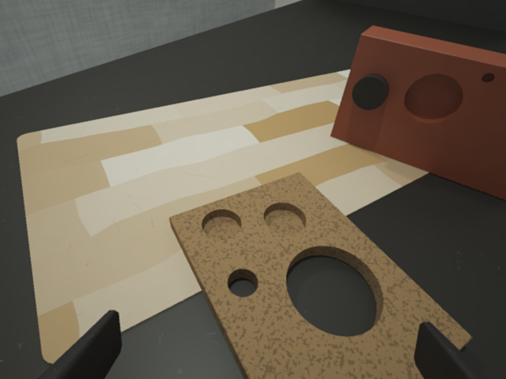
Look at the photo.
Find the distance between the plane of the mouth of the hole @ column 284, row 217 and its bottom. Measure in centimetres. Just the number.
0.7
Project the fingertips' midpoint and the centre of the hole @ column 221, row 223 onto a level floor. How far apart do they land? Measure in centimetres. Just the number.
8.1
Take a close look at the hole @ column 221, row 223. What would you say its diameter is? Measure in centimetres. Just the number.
2.4
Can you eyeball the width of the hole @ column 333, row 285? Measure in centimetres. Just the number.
5.0
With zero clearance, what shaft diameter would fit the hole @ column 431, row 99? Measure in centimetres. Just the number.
3.7
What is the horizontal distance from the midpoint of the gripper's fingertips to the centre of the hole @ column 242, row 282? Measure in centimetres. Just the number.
4.1
